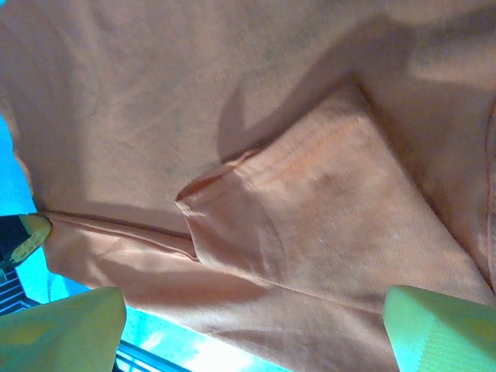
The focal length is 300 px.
[request] Camera distance of the cloth at 350,199?
[reply] 16.6 centimetres.
[request] Quick one: is the cloth at 350,199 leftward of the tool tip?
[reply] No.
